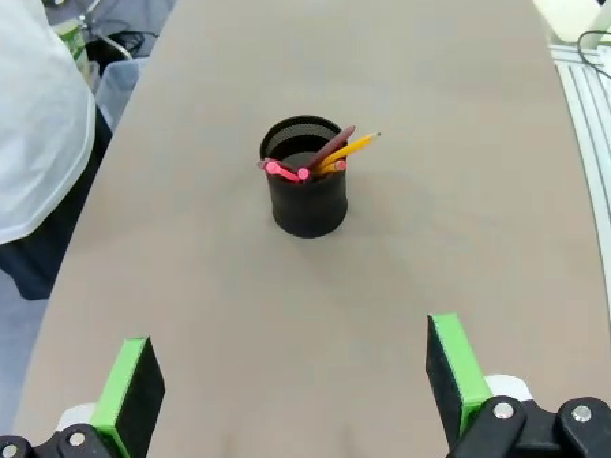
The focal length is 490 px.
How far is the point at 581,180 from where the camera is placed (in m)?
0.535

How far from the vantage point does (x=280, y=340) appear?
47.1 centimetres

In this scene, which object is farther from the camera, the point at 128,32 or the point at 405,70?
the point at 128,32

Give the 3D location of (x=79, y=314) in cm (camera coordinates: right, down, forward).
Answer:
(-24.3, 9.5, 49.4)

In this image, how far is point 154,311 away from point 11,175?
312 mm

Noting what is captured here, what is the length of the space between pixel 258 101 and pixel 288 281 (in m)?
0.257

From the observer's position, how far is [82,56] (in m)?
1.854

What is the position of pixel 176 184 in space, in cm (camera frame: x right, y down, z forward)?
(-15.2, -5.2, 57.0)

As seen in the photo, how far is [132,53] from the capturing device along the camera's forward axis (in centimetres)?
226.1

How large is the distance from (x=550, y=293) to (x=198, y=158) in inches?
16.93

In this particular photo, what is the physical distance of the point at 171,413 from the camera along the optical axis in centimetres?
43.8

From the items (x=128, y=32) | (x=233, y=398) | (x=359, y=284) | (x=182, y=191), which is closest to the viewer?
(x=233, y=398)

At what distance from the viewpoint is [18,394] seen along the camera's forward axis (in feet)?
4.505

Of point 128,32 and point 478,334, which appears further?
point 128,32

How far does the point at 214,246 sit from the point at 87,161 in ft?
1.150

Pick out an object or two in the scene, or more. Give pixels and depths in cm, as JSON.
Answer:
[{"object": "pens", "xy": [329, 149], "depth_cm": 43.8}, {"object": "pen holder", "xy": [310, 210], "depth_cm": 48.0}]

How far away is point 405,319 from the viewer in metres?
0.472

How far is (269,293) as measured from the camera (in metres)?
0.496
